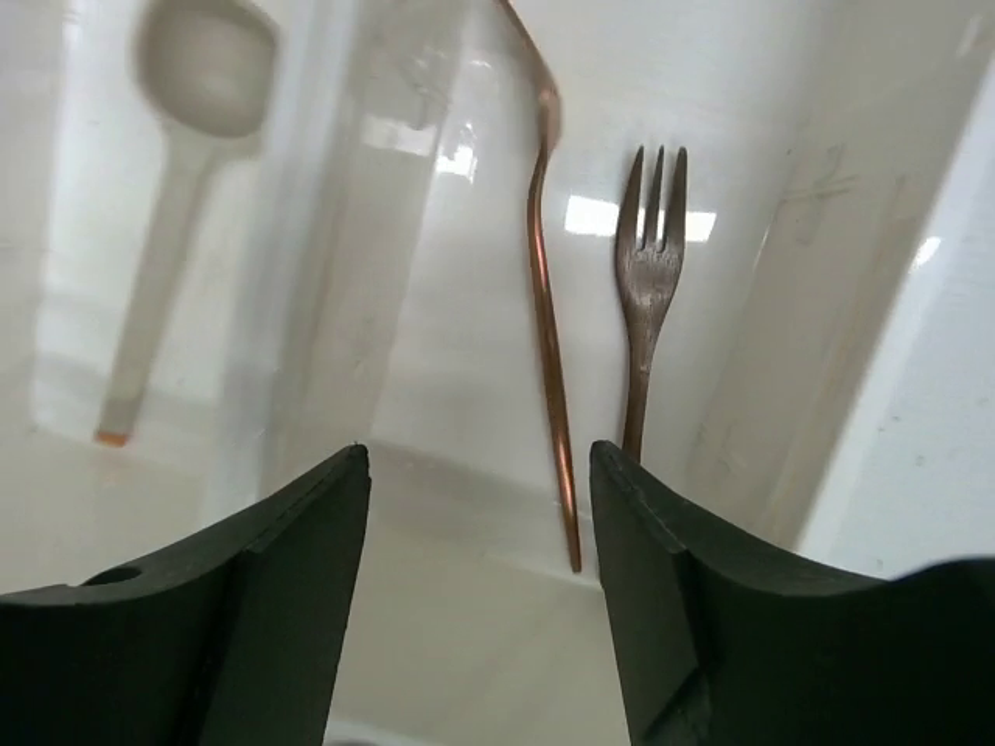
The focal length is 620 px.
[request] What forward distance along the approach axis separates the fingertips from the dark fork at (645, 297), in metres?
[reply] Approx. 0.078 m
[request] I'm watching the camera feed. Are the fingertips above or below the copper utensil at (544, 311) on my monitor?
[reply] Below
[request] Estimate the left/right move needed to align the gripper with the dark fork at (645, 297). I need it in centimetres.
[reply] 5.6 cm right
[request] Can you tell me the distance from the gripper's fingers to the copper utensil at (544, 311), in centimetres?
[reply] Approx. 8.5 cm
